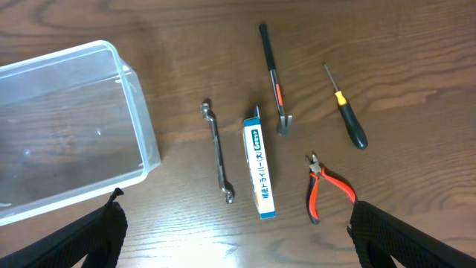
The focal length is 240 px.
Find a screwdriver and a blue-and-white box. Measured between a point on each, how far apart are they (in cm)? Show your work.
Screwdriver: pixel (355, 132), depth ≈ 38.0 cm
Blue-and-white box: pixel (255, 152), depth ≈ 31.8 cm
Gap in the image plane ≈ 16.6 cm
Depth gap = 38.0 - 31.8 = 6.2 cm
Straight-line distance = √(gap in the image plane² + depth gap²) = √(16.6² + 6.2²) = 17.7 cm
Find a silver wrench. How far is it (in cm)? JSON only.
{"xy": [209, 115], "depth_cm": 38.8}
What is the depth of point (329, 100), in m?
0.399
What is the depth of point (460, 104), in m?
0.402
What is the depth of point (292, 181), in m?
0.395
